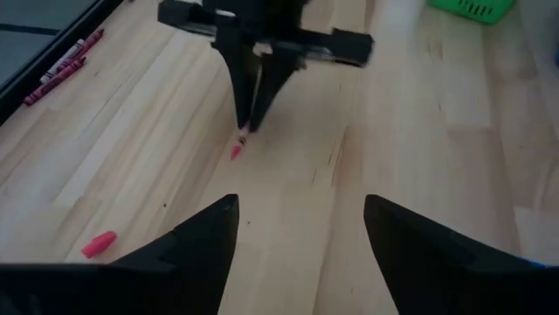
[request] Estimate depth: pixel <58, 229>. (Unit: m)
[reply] about 0.246 m
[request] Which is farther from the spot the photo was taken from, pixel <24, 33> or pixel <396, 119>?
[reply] pixel <24, 33>
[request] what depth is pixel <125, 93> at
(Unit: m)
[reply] about 0.336 m
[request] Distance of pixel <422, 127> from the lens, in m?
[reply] about 0.271 m
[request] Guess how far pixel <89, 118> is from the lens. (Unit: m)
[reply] about 0.318 m
